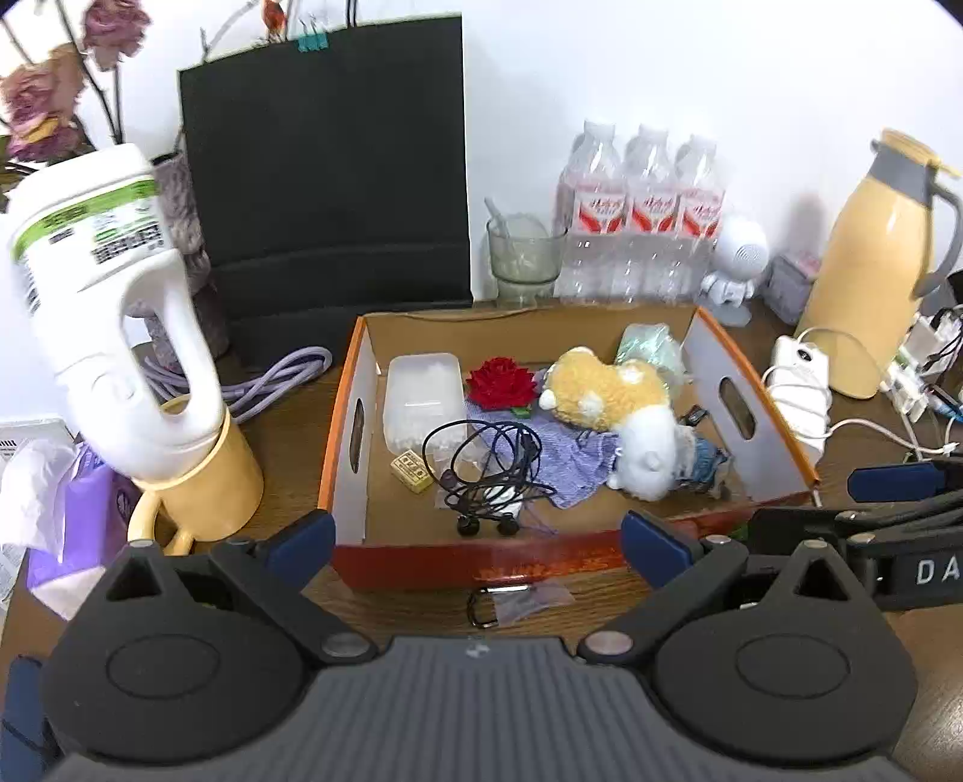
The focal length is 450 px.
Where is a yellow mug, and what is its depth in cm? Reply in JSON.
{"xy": [209, 503], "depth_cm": 27.2}
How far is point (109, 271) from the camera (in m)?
0.184
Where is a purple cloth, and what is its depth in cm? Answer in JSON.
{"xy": [576, 457], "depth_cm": 33.2}
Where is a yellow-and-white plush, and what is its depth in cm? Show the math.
Position in the image: (587, 392)
Opposite edges: (545, 377), (659, 405)
Size in the image = sqrt((659 - 545)**2 + (405 - 377)**2) = 117 px
Real size ~ 9.1 cm
Distance from the camera = focal length * real size / size in the image = 450 * 9.1 / 117 = 35.0 cm
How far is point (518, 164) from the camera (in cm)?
43.4
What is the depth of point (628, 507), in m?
0.314
